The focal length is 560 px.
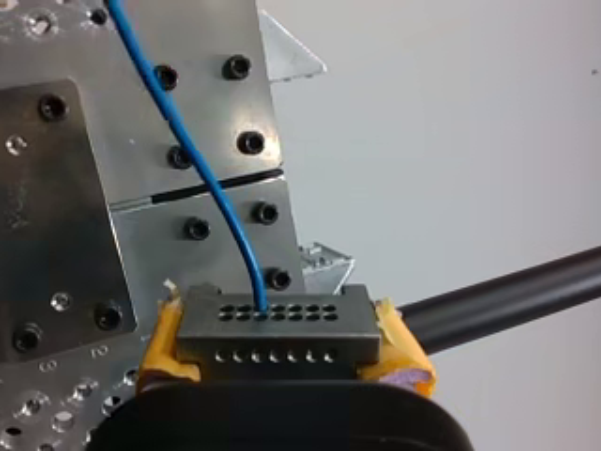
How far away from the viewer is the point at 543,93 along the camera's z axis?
1045mm

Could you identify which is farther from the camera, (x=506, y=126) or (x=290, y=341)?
(x=506, y=126)

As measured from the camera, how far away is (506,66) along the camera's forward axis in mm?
1002

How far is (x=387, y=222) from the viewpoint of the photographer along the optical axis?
37.35 inches

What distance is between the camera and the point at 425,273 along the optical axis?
0.995 m

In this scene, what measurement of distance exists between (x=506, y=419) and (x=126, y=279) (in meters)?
0.991

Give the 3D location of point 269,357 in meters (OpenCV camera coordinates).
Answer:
(-0.006, 0.027, 0.113)

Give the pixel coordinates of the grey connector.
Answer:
(277,329)

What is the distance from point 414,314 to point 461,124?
0.722m

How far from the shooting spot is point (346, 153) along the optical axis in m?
0.901

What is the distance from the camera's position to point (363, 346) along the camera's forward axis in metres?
0.113

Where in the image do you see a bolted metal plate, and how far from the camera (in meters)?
[23,217], 0.203 meters

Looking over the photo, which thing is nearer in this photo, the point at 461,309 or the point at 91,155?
the point at 91,155

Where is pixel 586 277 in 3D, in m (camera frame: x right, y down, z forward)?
(0.170, 0.031, 0.348)

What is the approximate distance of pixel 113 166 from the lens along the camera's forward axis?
0.216 metres

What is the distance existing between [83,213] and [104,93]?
0.151 feet

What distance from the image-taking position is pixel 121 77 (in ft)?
0.698

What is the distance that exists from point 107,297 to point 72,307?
1.4 centimetres

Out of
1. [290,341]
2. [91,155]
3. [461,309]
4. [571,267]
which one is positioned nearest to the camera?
[290,341]
